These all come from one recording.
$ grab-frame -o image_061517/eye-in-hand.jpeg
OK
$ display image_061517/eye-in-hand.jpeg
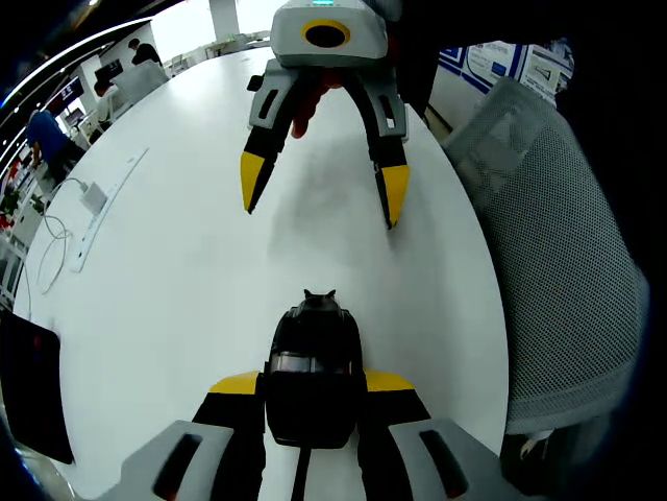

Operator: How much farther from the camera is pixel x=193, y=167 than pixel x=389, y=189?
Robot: Pixel x=193, y=167 sits 120 mm further back.
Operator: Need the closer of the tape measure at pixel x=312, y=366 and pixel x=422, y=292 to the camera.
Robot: The tape measure at pixel x=312, y=366 sits closer.
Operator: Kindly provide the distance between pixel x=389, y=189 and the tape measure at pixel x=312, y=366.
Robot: I'd say 128 mm.
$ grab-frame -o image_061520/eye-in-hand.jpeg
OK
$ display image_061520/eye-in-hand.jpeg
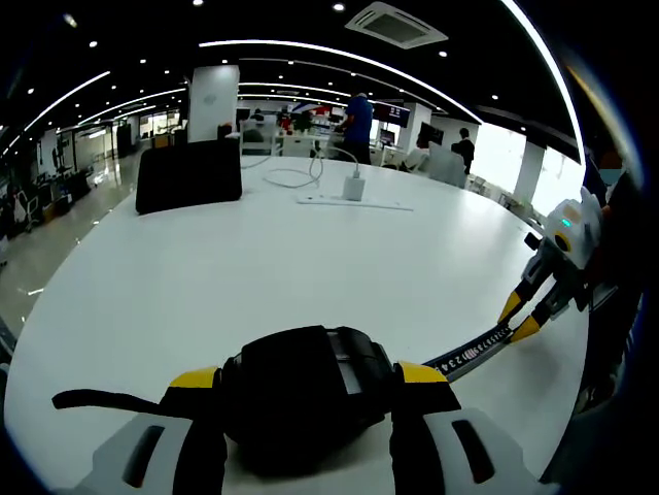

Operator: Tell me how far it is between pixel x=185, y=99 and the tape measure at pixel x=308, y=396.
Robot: About 6324 mm, straight-line.
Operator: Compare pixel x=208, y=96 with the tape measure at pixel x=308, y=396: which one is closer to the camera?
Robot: Going with the tape measure at pixel x=308, y=396.
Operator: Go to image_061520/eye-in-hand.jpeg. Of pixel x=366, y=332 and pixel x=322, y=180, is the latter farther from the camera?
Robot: yep
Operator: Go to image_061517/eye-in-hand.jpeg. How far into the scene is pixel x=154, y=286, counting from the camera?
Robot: Somewhere near 186 mm.
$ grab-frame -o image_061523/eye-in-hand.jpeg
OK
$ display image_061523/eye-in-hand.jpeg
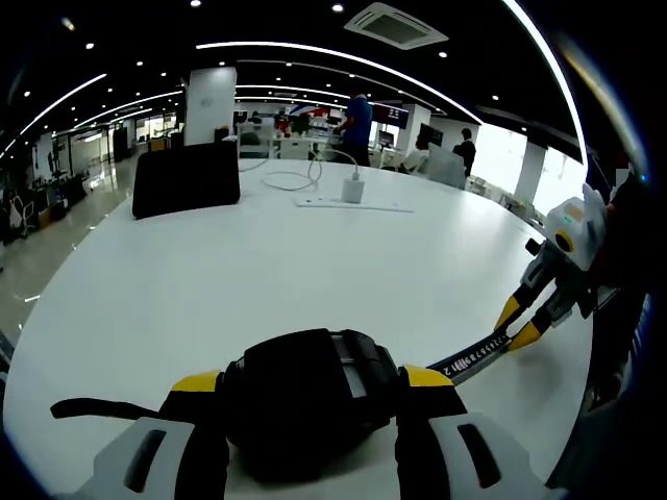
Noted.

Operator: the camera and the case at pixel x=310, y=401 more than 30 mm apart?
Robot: yep
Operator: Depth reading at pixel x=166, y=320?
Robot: I'd say 166 mm.
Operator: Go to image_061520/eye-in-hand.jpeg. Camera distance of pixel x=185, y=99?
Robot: Approximately 3605 mm.
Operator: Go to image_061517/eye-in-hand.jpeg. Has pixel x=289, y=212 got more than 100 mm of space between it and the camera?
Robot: yep
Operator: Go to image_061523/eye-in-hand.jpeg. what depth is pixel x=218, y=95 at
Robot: Roughly 3495 mm from the viewpoint.
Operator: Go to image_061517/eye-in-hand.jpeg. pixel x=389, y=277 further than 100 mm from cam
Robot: yep
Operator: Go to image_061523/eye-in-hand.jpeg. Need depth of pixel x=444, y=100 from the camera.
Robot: Roughly 3861 mm.
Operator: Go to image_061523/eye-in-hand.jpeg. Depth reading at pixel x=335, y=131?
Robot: The depth is 2830 mm.
